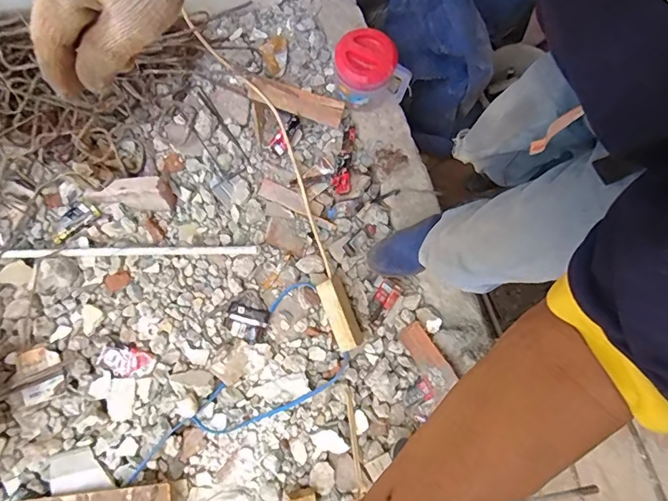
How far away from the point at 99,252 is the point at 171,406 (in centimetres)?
38.6

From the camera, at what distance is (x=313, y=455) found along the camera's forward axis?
0.962 meters

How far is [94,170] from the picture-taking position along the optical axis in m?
1.047

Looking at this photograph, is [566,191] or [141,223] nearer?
[566,191]

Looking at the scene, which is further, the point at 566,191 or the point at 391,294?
the point at 391,294

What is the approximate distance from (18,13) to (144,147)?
0.348m

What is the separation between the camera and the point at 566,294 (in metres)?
0.256

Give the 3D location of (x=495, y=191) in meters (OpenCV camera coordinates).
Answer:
(0.564, -0.207, 1.575)

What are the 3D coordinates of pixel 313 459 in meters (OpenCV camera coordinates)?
(-0.043, 0.446, 0.961)

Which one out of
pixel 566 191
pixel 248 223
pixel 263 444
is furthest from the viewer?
pixel 248 223

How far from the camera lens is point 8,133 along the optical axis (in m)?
0.990

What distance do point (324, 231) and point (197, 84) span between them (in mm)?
488

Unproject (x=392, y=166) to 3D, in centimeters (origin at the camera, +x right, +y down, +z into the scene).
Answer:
(14.6, -20.7, 111.3)

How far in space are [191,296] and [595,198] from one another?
0.840 m

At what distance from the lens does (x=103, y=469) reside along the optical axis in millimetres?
931

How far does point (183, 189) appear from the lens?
1.086m

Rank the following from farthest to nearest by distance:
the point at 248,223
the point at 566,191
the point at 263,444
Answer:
the point at 248,223
the point at 263,444
the point at 566,191

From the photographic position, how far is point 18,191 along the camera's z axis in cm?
103.8

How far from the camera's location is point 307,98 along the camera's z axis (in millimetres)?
1098

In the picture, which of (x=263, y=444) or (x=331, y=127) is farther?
(x=331, y=127)

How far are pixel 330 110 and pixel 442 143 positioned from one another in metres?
0.605

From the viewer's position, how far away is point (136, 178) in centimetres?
104.1

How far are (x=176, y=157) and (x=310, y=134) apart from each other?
1.089 ft
